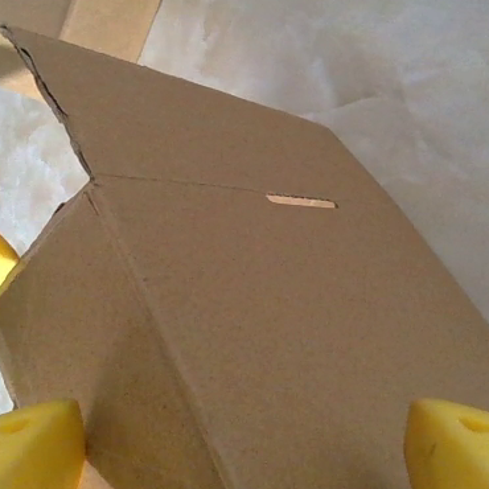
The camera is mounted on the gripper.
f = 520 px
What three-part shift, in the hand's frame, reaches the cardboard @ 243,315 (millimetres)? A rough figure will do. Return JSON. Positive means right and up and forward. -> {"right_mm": 0, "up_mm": 13, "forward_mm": 16}
